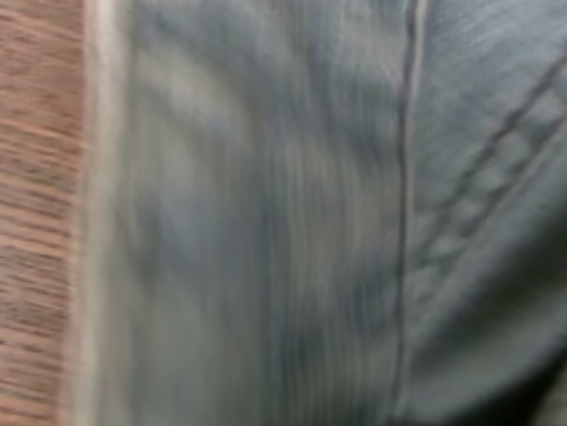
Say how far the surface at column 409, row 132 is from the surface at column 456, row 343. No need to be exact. 4 centimetres.
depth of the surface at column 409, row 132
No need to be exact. 9 centimetres.
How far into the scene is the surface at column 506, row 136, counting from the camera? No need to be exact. 9 centimetres.
